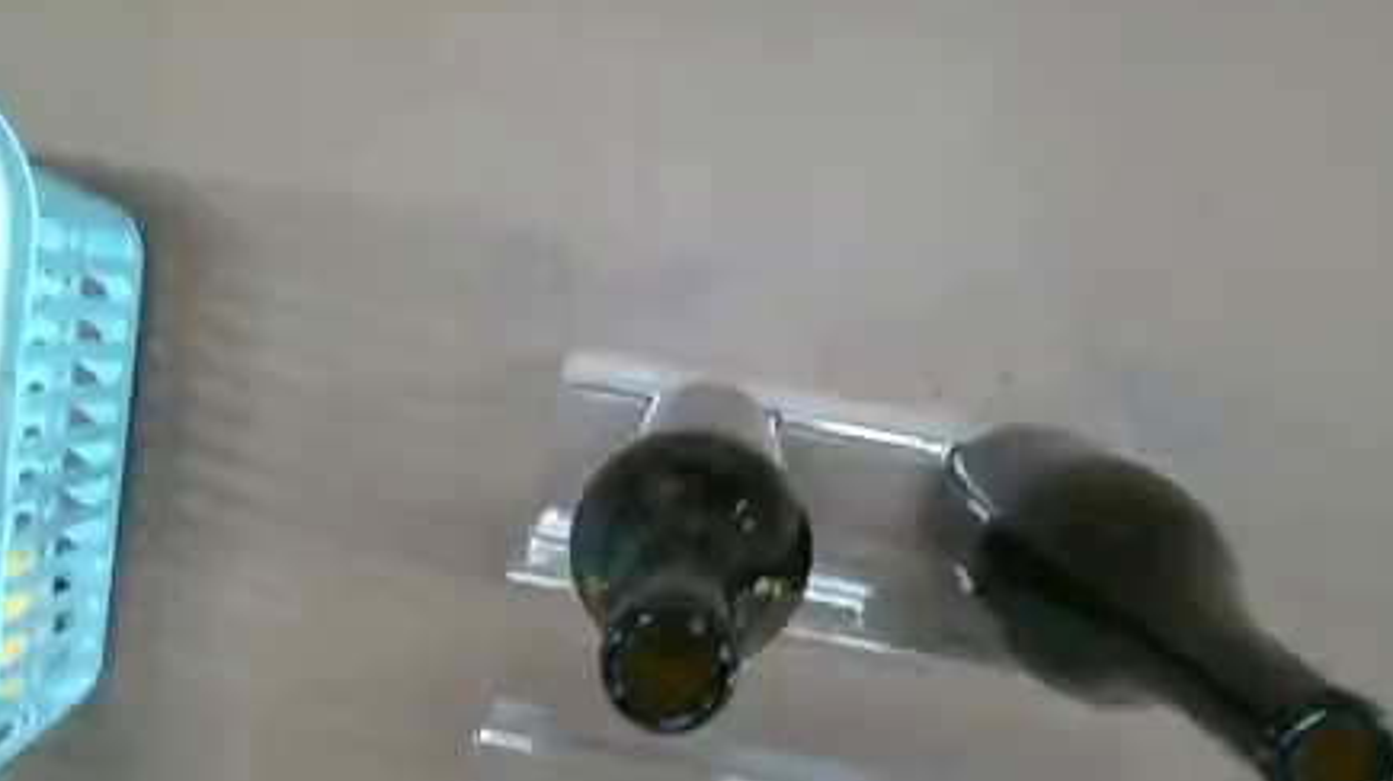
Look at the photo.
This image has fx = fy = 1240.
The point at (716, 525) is 25.9 centimetres above the table.
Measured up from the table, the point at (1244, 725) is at 30.3 centimetres.
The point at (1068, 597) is 20.0 centimetres above the table.
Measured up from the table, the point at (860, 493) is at 0.0 centimetres.
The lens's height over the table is 58.8 centimetres.
